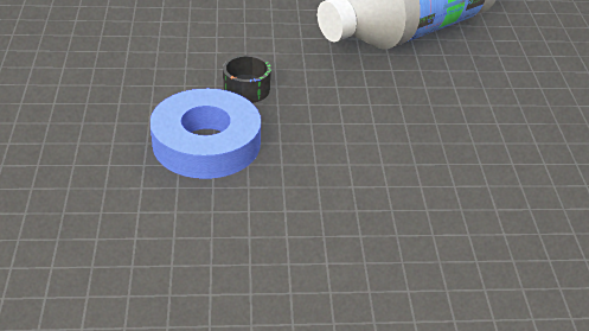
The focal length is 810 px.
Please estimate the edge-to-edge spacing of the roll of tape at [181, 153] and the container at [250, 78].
~15 mm
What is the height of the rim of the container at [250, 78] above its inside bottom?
~15 mm
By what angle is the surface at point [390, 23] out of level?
~88°
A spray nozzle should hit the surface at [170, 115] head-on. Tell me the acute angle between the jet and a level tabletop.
~90°
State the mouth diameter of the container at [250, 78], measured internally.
~29 mm
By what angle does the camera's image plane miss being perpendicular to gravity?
~50°
